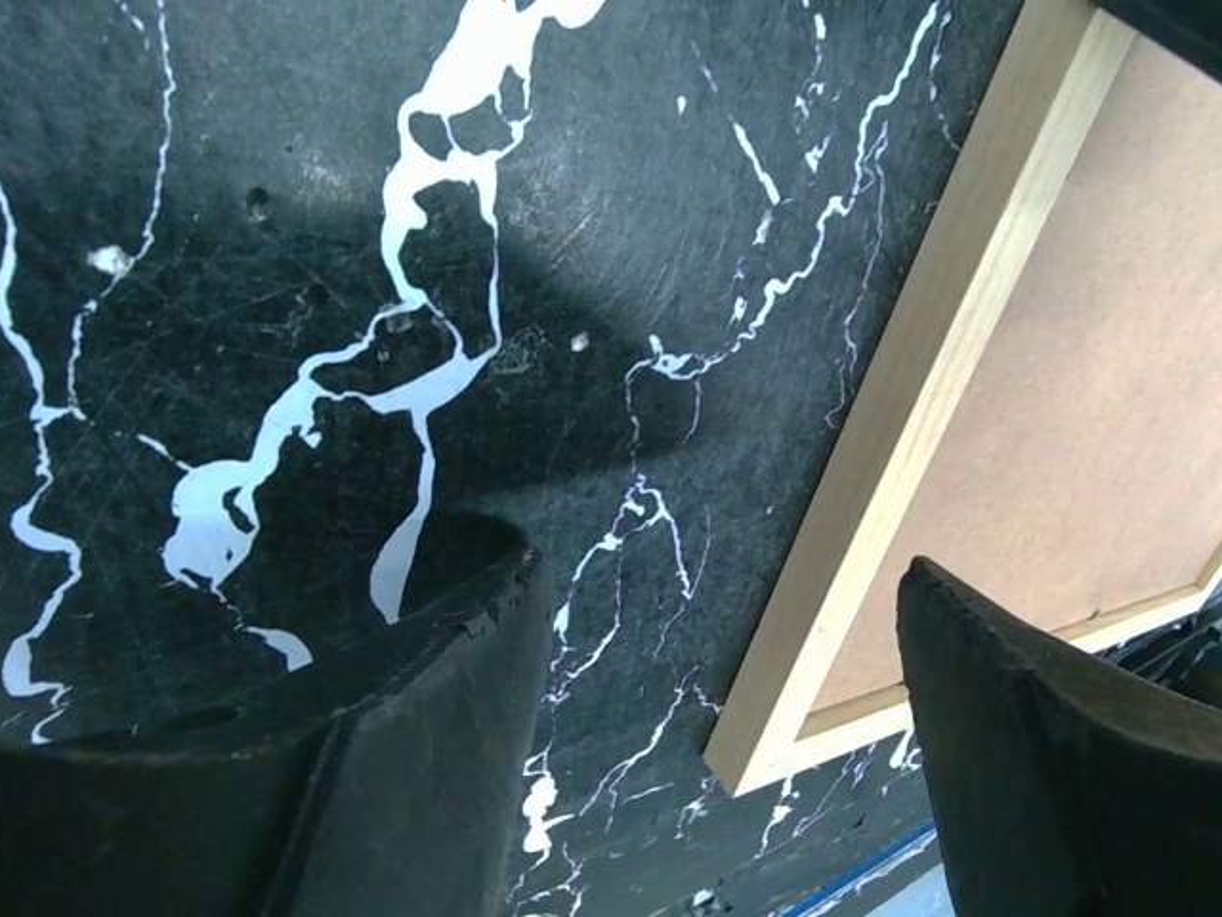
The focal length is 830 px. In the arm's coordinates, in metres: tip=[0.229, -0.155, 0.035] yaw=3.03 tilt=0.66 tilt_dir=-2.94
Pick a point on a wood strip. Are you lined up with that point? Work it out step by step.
Wood strip: at (1068, 42)
Spot straight below the gripper: (657, 500)
Offset right in the picture ≈ 0.083 m
Offset up in the picture ≈ 0.075 m
Picture right, in the arm's axes = (cos(yaw), sin(yaw)) = (cos(3.03), sin(3.03)) = (-0.994, 0.111)
Picture up, in the arm's axes = (-sin(yaw), cos(yaw)) = (-0.111, -0.994)
Move = offset right * picture right + offset up * picture up = 0.083 * (-0.994, 0.111) + 0.075 * (-0.111, -0.994) = (-0.091, -0.065) m
New position = tip + move = (0.229, -0.155) + (-0.091, -0.065) = (0.138, -0.220) m
Distance to move = sqrt((-0.091)^2 + (-0.065)^2) = 0.112 m
Lined up (within 0.02 m)? 0.112 >= 0.02, so no
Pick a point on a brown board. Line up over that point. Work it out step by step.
Brown board: at (1219, 256)
Spot straight below the gripper: (657, 500)
Offset right in the picture ≈ 0.189 m
Offset up in the picture ≈ 0.004 m
Picture right, in the arm's axes = (cos(yaw), sin(yaw)) = (cos(3.03), sin(3.03)) = (-0.994, 0.111)
Picture up, in the arm's axes = (-sin(yaw), cos(yaw)) = (-0.111, -0.994)
Move = offset right * picture right + offset up * picture up = 0.189 * (-0.994, 0.111) + 0.004 * (-0.111, -0.994) = (-0.188, 0.017) m
New position = tip + move = (0.229, -0.155) + (-0.188, 0.017) = (0.041, -0.138) m
Distance to move = sqrt((-0.188)^2 + 0.017^2) = 0.189 m
Lined up to begin with (within 0.02 m)? 0.189 >= 0.02, so no
